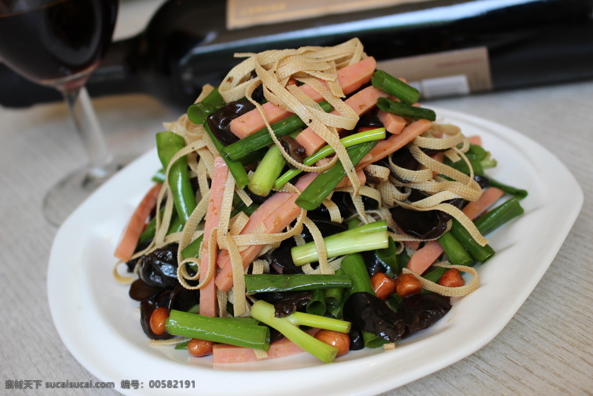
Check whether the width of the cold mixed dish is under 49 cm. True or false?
true
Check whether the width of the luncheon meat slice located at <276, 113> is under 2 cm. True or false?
true
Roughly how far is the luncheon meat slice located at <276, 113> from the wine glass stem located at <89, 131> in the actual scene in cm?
Straight line: 24.0 cm.
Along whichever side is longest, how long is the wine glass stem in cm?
My estimate is 6.9 cm.
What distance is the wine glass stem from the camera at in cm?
It's about 53.7 cm away.
